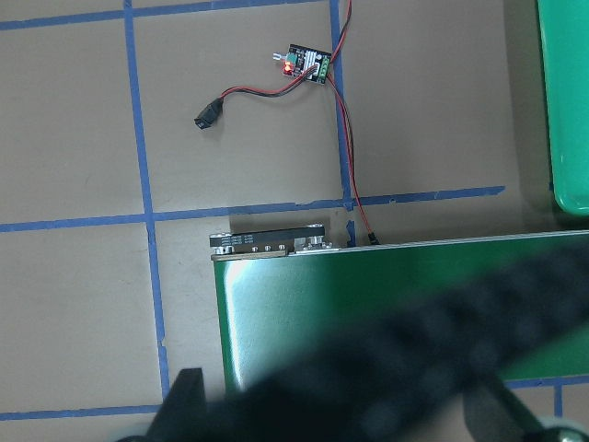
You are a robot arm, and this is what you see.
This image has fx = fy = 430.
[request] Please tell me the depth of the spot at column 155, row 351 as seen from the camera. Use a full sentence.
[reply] The distance between the lens and the spot at column 155, row 351 is 0.523 meters.
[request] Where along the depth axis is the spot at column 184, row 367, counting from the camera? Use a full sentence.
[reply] The estimated depth of the spot at column 184, row 367 from the camera is 0.524 meters.
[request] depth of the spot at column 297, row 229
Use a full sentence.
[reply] In this image, the depth of the spot at column 297, row 229 is roughly 0.464 meters.
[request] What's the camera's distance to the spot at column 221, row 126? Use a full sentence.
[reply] Seen from the camera, the spot at column 221, row 126 lies at a depth of 0.502 meters.
